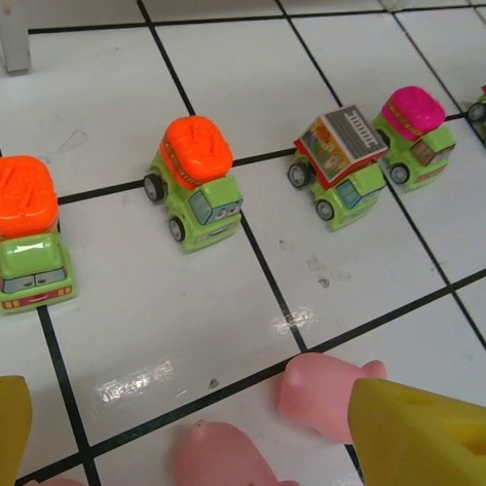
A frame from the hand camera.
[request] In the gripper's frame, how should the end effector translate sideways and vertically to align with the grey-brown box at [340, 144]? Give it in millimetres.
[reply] Shift 69 millimetres to the right and 33 millimetres up.
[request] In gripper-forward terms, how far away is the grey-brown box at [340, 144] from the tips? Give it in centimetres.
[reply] Estimated 11.9 centimetres.
